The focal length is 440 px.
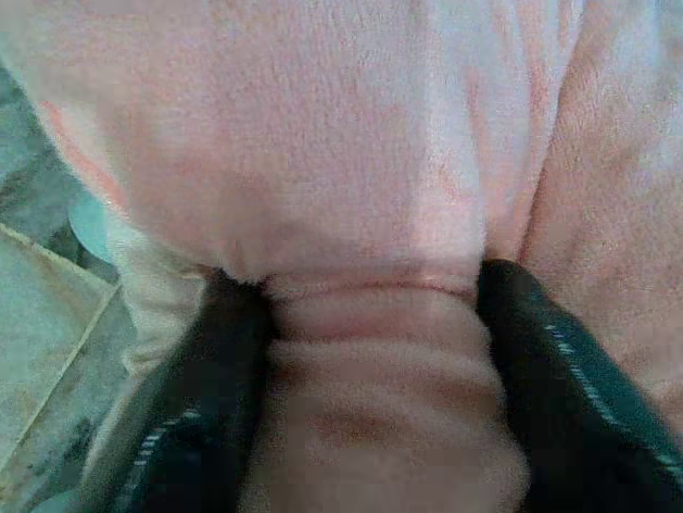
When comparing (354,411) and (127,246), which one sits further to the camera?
(127,246)

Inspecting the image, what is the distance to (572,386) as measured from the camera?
2.36 inches

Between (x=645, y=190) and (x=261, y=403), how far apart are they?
0.089 meters

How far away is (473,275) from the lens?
0.078 meters

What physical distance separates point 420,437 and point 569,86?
0.085m

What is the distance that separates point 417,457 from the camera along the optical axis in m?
0.067

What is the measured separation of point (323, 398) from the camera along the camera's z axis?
0.074 meters

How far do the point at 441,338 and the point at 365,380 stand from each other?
0.047 ft

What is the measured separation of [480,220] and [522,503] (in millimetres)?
47

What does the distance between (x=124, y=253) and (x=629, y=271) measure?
111mm

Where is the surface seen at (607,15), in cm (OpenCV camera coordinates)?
(5.5, -5.0, 9.2)

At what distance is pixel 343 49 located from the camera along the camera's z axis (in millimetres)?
64

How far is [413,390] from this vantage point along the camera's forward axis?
0.070m

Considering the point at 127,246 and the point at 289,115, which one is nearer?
the point at 289,115

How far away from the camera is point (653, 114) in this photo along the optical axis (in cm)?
9.9

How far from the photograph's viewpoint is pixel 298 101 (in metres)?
0.067

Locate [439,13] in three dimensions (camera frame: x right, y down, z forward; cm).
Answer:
(1.5, -3.6, 6.5)

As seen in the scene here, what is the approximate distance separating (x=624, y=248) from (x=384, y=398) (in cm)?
6.0

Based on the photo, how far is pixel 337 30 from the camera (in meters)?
0.062

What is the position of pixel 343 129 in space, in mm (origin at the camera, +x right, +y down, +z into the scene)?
(0, -20, 69)

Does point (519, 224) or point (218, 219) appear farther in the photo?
point (519, 224)
